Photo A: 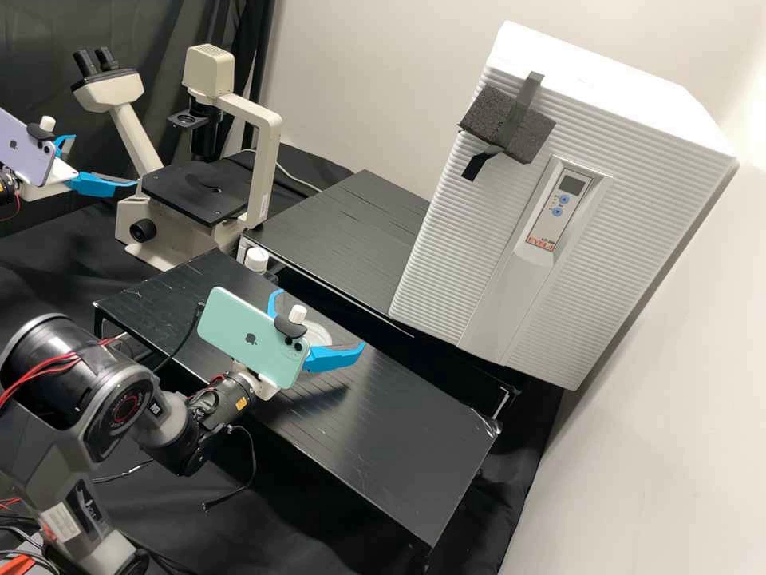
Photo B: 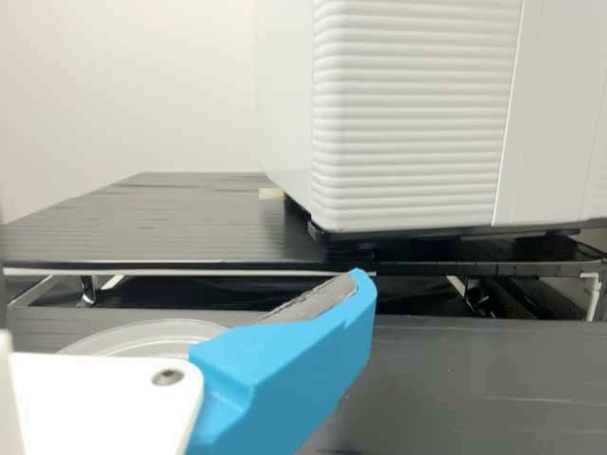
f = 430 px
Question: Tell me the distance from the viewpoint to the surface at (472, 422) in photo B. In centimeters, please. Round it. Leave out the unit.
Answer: 17

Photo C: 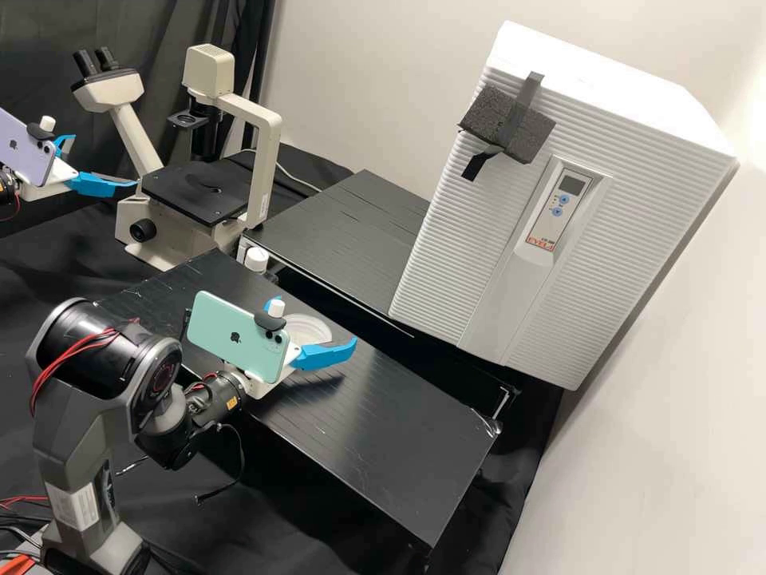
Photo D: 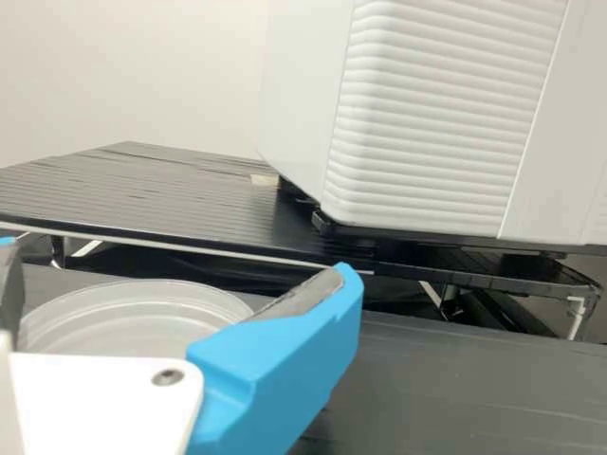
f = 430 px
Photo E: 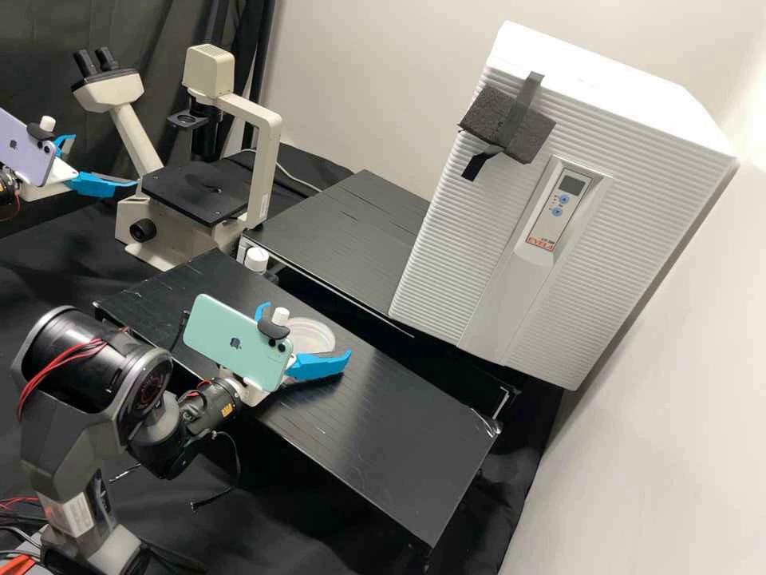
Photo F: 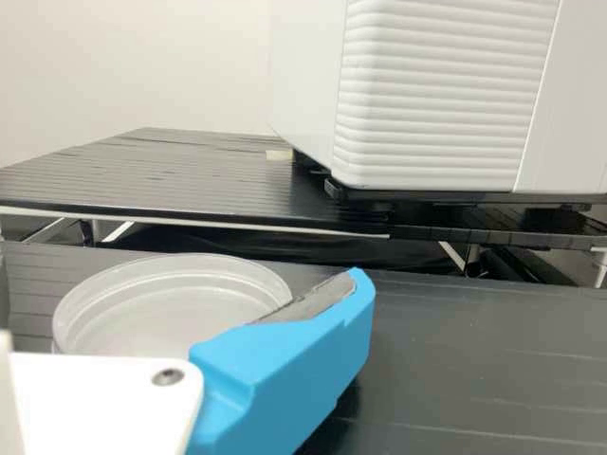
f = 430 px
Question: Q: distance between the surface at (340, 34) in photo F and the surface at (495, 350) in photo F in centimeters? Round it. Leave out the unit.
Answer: 22

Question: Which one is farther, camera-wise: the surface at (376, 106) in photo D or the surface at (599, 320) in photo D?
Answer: surface at (599, 320) in photo D

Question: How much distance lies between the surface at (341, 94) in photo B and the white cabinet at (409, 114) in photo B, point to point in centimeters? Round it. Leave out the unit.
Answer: 5

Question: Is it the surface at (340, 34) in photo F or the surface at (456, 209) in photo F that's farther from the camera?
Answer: surface at (456, 209) in photo F

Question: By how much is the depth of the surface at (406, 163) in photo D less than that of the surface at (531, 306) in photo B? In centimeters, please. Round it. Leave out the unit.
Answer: 21

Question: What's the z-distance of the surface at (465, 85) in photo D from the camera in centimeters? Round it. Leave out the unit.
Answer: 27

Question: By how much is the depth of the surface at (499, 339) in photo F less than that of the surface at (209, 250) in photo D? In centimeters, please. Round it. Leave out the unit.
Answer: 15

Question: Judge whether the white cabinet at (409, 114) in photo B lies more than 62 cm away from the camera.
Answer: no

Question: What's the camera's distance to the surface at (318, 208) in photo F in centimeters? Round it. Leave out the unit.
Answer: 39

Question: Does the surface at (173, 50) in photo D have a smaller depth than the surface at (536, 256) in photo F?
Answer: no

